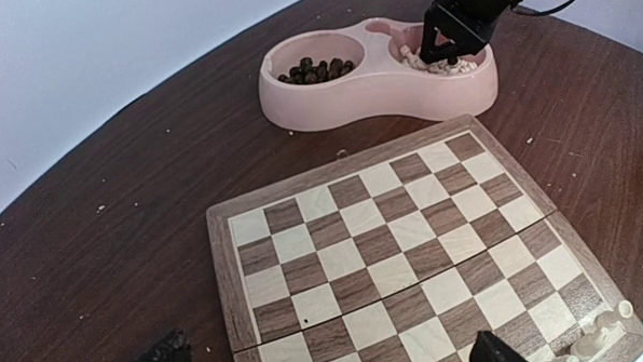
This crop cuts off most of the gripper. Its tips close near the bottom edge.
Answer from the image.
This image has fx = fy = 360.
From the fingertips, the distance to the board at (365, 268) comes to 177 mm.
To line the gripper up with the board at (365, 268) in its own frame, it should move 25 mm right and 93 mm down.
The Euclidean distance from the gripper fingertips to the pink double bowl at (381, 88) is 339 mm.
